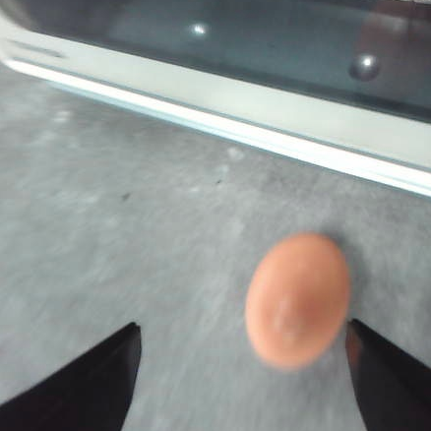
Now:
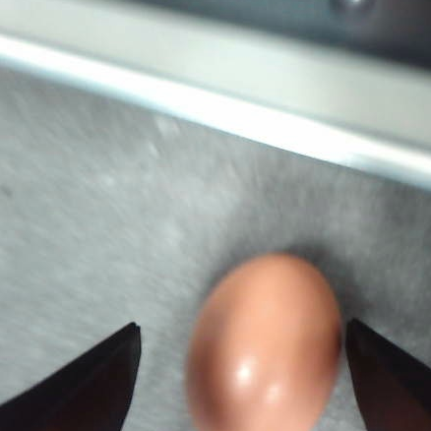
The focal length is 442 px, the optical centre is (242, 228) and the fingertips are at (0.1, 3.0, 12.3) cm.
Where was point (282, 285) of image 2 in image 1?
[310, 252]
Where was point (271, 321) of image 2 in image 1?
[301, 274]
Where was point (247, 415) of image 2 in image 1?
[284, 333]
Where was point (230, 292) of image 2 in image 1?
[272, 263]
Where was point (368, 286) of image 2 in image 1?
[373, 264]
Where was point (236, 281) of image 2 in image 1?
[277, 255]
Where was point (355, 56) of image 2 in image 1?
[367, 107]
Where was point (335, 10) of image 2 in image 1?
[352, 76]
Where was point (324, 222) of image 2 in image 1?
[343, 220]
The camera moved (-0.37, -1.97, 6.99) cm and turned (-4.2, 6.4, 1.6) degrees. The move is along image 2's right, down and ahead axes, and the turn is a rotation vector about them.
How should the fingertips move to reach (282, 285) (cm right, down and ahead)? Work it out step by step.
Same point in image 1: (310, 252)
Lens distortion: small
With the camera's turn undone = (310, 252) rotated by (4.2, -6.4, -1.6) degrees = (260, 218)
Parallax in y = 218 - 285 = -67 px
Pixels from centre = 218 - 228 = -10 px
Depth = (focal length * move down - pixels from centre * move ahead) / parallax = (442 * (-1.97) - (-10) * 6.99) / (-67) = (-870.74 - (-69.9)) / (-67) = -800.84 / (-67) = 12.0 cm
Right of the camera = (x - centre x) * depth / focal length = (282 - 242) * 12.0 / 442 = 1.1 cm
Down from the camera = (y - centre y) * depth / focal length = (285 - 228) * 12.0 / 442 = 1.5 cm
From the fingertips = (right, down, depth) - fingertips = (1.1, 1.5, 12.0) - (0.1, 3.0, 12.3) = (1.0, -1.5, -0.3) cm
Between the fingers? maybe
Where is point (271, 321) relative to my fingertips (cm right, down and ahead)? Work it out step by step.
Same point in image 1: (301, 274)
Lens distortion: small
With the camera's turn undone = (301, 274) rotated by (4.2, -6.4, -1.6) degrees = (252, 240)
Parallax in y = 240 - 321 = -81 px
Pixels from centre = 240 - 228 = 12 px
Depth = (focal length * move down - pixels from centre * move ahead) / parallax = (442 * (-1.97) - 12 * 6.99) / (-81) = (-870.74 - 83.88) / (-81) = -954.62 / (-81) = 11.8 cm
Right of the camera = (x - centre x) * depth / focal length = (271 - 242) * 11.8 / 442 = 0.8 cm
Down from the camera = (y - centre y) * depth / focal length = (321 - 228) * 11.8 / 442 = 2.5 cm
From the fingertips = (right, down, depth) - fingertips = (0.8, 2.5, 11.8) - (0.1, 3.0, 12.3) = (0.7, -0.5, -0.5) cm
Between the fingers? yes
